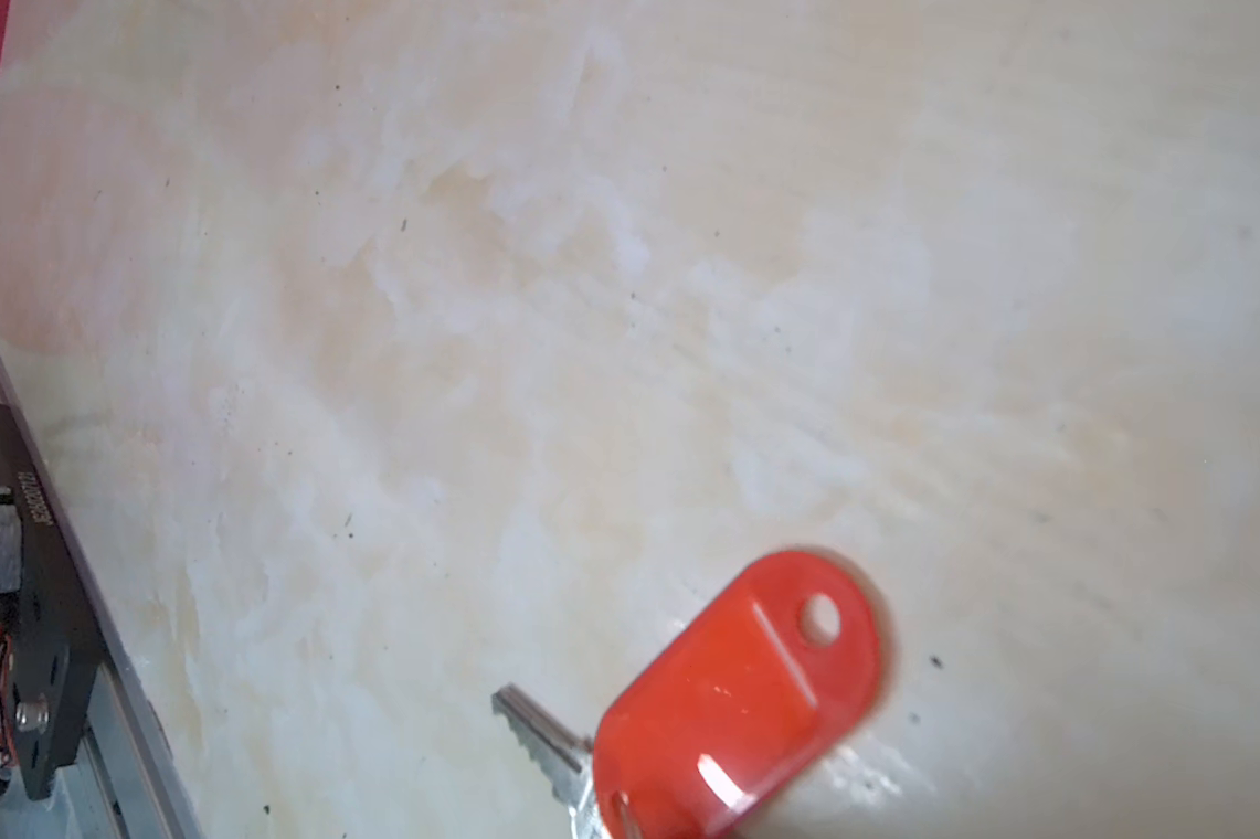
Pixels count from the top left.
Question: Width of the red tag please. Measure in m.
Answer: ~0.022m

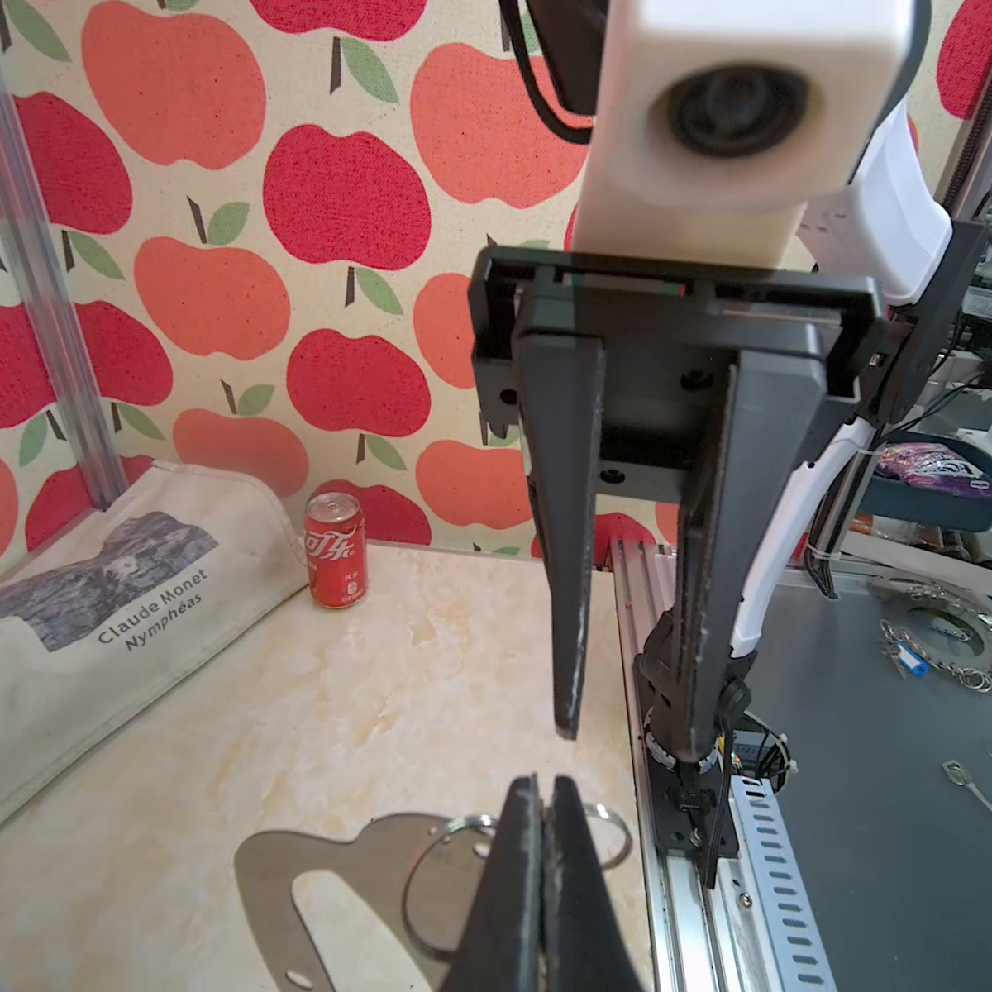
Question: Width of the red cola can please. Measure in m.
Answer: ~0.065m

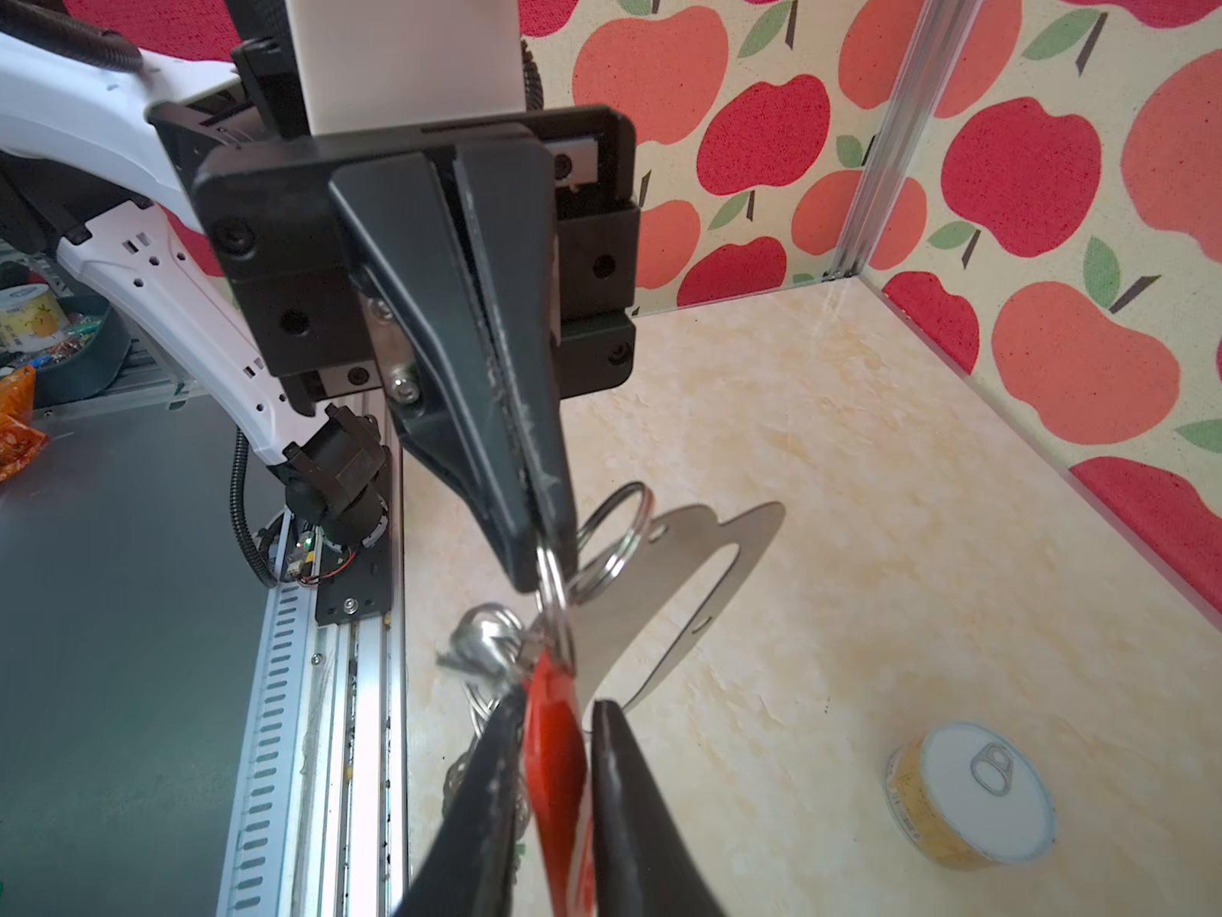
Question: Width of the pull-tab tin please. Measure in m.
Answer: ~0.093m

